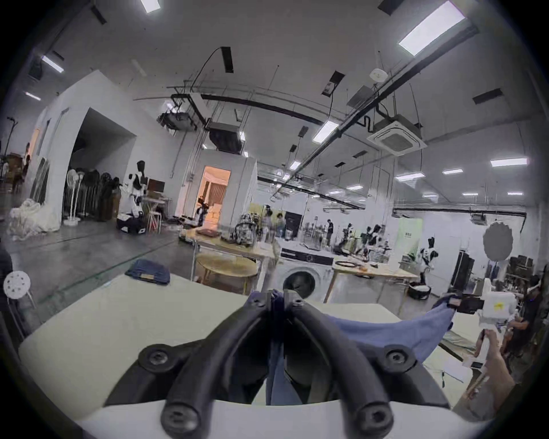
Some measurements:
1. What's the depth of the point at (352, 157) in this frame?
about 795.6 cm
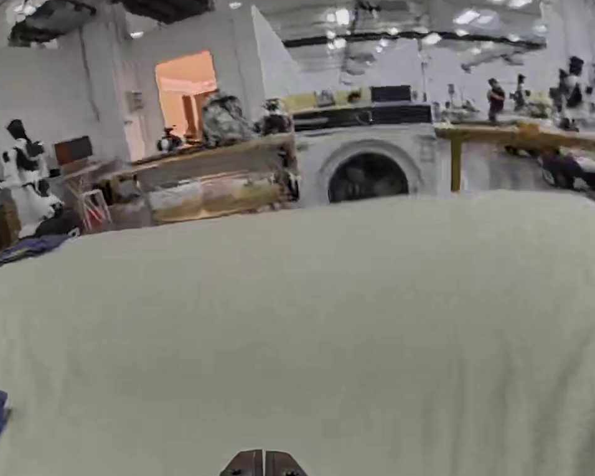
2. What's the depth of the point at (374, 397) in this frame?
about 31.2 cm
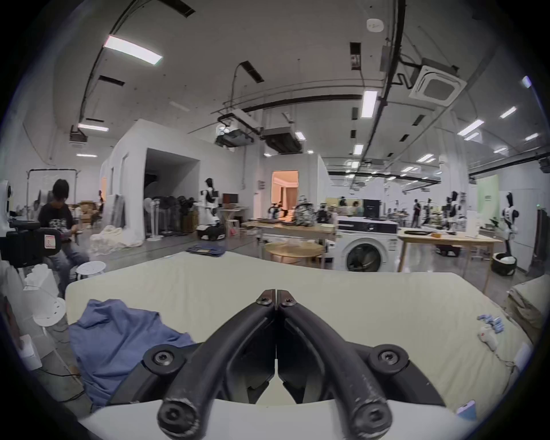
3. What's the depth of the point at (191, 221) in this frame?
about 464.1 cm
